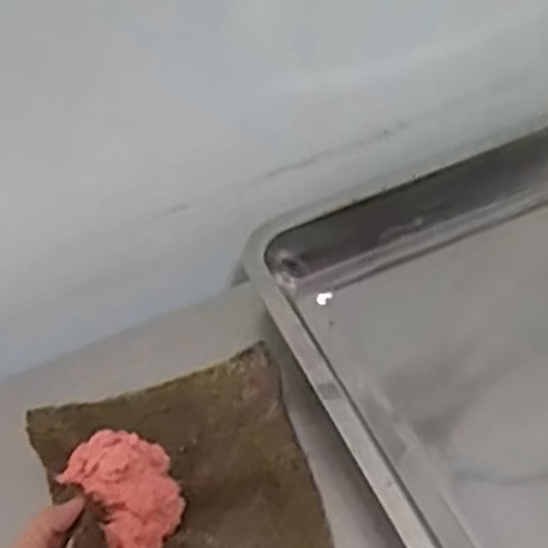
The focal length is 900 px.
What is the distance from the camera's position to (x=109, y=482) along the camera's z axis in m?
0.55

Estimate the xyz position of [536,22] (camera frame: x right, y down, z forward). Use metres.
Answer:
(0.205, -0.196, 0.709)

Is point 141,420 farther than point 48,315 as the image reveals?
No

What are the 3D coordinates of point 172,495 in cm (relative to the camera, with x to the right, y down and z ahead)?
(-6.3, 13.9, 55.8)

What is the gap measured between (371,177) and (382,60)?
105 millimetres

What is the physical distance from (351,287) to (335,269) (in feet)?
0.07

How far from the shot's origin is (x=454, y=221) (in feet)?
2.37

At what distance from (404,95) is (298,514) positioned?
1.106 ft

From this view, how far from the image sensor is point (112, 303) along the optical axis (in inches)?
28.02

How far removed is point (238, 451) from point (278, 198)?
0.22 metres

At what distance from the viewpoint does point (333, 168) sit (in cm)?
72.8

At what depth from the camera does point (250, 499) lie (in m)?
0.57

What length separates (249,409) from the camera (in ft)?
2.05

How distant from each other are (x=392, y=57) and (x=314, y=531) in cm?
35.3

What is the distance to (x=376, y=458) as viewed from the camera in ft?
1.81

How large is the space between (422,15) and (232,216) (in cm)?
20.8

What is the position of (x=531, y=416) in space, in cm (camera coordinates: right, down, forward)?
(27.4, 15.2, 95.1)

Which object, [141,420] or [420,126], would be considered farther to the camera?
[420,126]

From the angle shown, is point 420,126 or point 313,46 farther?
point 420,126

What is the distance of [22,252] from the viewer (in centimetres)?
66.2

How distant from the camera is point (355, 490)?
1.908ft
